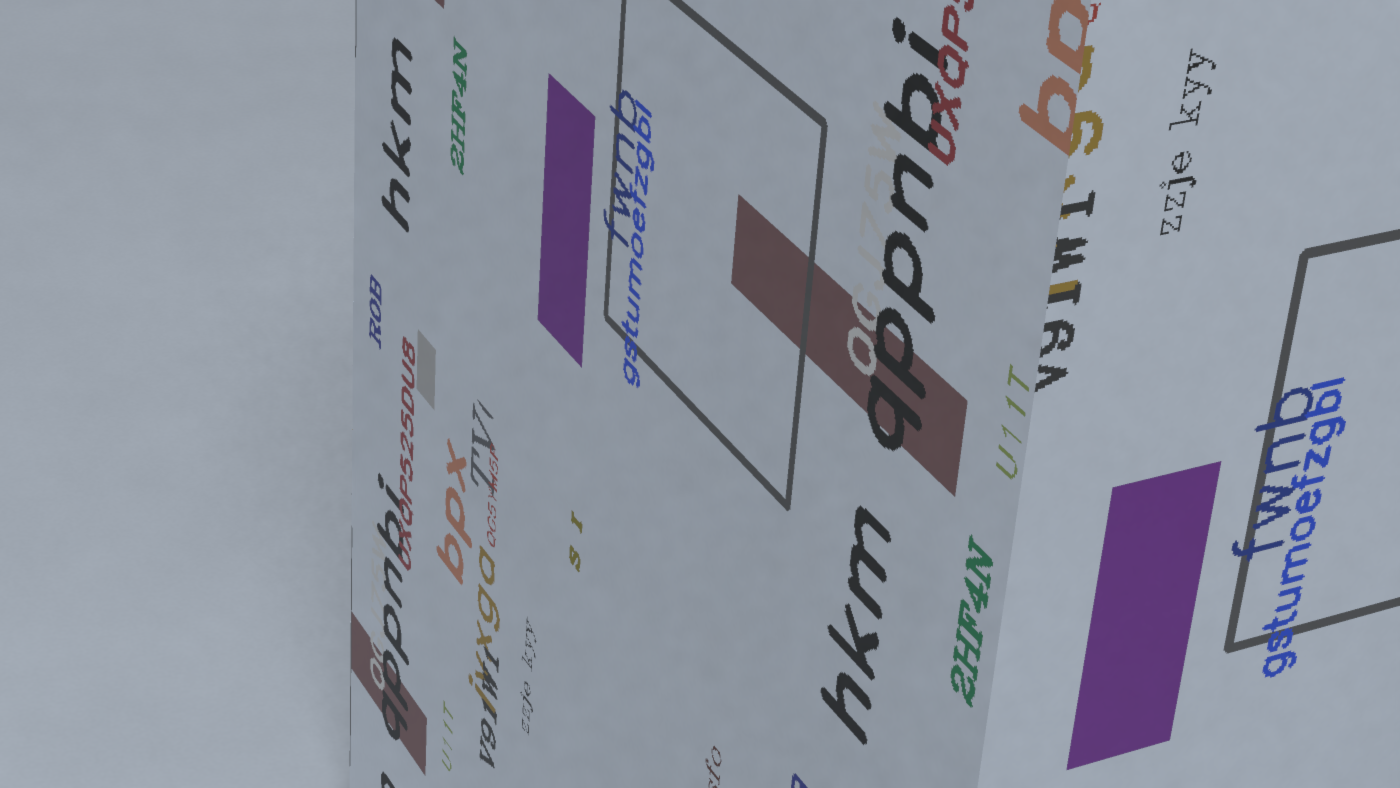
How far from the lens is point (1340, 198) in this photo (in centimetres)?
26.1

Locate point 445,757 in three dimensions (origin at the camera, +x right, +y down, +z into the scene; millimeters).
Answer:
(-35, 50, 408)

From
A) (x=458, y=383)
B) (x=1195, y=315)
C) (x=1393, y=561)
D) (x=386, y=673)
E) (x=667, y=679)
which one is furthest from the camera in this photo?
(x=386, y=673)

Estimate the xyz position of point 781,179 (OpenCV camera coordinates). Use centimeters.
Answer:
(0.8, -2.1, 28.9)

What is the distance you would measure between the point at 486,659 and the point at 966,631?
0.126 meters

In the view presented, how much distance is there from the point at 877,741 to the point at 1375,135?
7.8cm

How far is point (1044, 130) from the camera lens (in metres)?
0.246

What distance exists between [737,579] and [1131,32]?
95 mm

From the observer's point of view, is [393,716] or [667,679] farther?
[393,716]

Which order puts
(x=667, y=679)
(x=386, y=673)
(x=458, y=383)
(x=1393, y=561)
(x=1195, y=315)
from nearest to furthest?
(x=1195, y=315), (x=1393, y=561), (x=667, y=679), (x=458, y=383), (x=386, y=673)

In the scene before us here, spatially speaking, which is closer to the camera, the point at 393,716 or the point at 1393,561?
the point at 1393,561

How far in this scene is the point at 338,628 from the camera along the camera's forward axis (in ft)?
1.640

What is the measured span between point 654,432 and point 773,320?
3.5 centimetres

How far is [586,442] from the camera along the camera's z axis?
1.128 feet

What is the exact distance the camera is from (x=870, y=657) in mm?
291

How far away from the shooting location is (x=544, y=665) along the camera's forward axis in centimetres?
36.9

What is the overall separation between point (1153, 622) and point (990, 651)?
0.018 meters

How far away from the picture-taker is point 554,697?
1.206 ft

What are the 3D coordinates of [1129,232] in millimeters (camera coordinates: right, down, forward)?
(36, -14, 251)

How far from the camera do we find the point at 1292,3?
0.809ft

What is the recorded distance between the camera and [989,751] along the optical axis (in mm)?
275

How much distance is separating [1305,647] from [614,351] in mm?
86
